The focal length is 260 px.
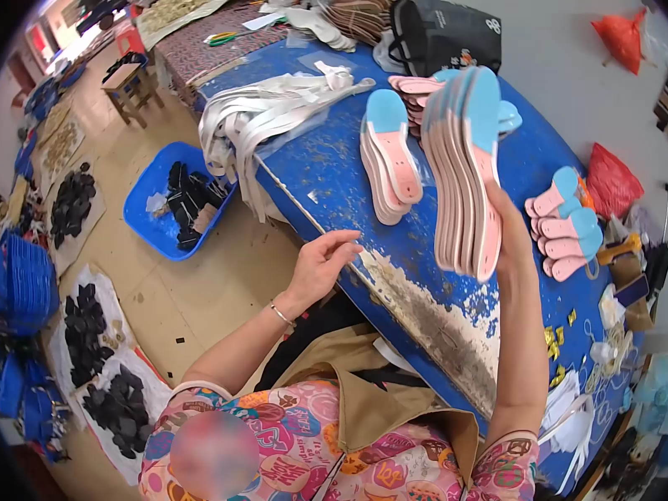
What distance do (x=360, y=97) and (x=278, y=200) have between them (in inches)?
13.19

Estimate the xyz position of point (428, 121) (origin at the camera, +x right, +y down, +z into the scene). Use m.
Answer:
(0.113, -0.159, 0.269)

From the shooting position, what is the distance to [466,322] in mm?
433

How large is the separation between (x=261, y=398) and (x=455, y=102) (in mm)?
367

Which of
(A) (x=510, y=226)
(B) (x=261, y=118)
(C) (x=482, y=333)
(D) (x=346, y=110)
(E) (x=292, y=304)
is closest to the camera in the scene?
(A) (x=510, y=226)

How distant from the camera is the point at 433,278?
454 mm

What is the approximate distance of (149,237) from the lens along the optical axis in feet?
3.496

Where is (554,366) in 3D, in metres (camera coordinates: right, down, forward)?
(0.541, 0.292, 0.406)

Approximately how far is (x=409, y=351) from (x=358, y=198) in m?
0.330

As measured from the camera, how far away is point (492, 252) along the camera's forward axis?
0.830ft

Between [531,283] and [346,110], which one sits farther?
[346,110]

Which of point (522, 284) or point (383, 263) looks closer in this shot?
point (522, 284)

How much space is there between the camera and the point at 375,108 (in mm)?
427

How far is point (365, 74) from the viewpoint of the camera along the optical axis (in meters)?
0.587

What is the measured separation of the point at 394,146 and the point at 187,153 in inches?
48.95

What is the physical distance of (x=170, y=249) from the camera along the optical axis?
3.401 feet

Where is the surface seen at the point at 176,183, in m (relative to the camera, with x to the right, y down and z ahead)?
(-0.833, -0.347, 1.128)

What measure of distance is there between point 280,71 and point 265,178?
1.180ft

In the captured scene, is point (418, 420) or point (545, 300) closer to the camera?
point (418, 420)

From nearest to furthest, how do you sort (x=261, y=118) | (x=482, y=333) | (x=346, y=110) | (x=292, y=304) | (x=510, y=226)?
(x=510, y=226) → (x=292, y=304) → (x=482, y=333) → (x=261, y=118) → (x=346, y=110)

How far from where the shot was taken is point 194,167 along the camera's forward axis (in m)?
1.205

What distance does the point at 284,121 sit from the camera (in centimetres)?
50.6

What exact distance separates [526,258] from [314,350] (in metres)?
0.441
